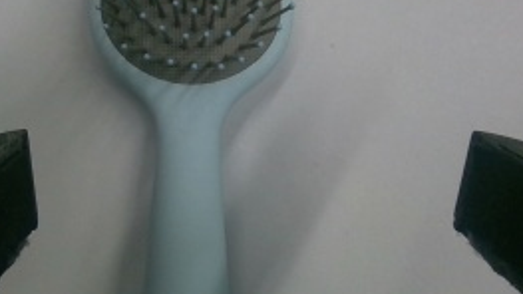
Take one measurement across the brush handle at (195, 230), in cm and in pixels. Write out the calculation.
True size ≈ 2.2 cm
Edges: (152, 230), (223, 230)
Size in the image = 223 - 152 = 71 px
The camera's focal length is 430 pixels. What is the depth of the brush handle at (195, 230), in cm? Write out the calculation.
Depth = focal length * true size / size in the image = 430 * 2.2 / 71 = 13.3 cm
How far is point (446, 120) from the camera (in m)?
0.164
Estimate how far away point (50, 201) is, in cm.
15.1
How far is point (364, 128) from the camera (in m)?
0.162
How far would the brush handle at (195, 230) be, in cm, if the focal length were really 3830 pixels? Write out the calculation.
Depth = focal length * true size / size in the image = 3830 * 2.2 / 71 = 118.7 cm
